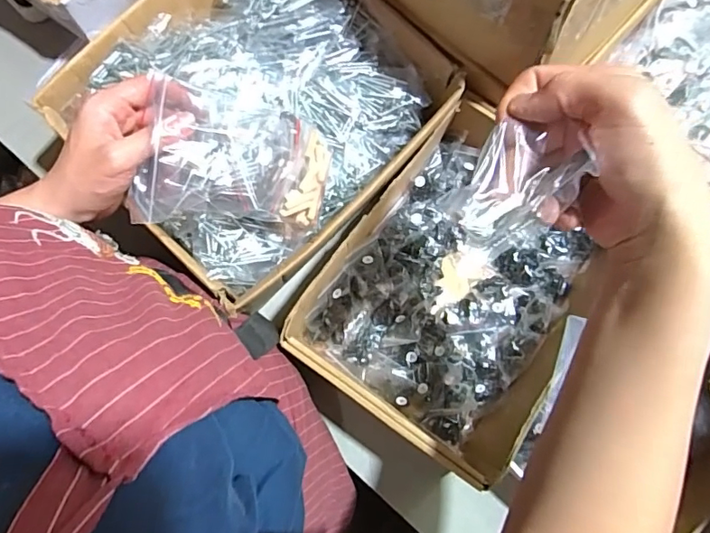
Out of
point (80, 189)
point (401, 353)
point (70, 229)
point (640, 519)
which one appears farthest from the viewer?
point (401, 353)

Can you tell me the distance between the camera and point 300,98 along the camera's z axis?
18.65 inches

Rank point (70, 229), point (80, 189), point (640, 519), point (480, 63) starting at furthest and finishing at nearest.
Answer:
1. point (480, 63)
2. point (80, 189)
3. point (70, 229)
4. point (640, 519)

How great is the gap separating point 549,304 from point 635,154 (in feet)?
0.947

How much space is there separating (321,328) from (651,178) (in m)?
0.333

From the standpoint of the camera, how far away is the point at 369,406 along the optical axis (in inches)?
16.54

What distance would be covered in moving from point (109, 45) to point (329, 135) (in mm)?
217

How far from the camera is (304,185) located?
1.311 ft

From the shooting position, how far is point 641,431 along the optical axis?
25.9 cm

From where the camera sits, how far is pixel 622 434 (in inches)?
10.37

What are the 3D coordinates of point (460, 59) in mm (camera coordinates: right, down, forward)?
(96, -189, 457)

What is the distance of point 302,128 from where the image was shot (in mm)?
415

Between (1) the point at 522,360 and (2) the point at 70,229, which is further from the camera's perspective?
(1) the point at 522,360

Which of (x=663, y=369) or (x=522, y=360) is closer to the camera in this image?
(x=663, y=369)

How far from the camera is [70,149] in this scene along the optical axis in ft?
1.202

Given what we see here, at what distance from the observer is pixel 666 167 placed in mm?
235

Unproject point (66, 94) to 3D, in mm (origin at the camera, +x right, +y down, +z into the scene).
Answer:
(-265, -158, 456)

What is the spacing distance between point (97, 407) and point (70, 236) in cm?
17.3

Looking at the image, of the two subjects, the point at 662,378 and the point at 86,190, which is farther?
the point at 86,190

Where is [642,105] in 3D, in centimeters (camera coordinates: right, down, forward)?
(13.2, -7.4, 23.2)

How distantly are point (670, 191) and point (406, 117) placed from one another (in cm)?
31.6

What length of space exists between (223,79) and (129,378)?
1.066 ft

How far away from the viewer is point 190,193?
1.297ft
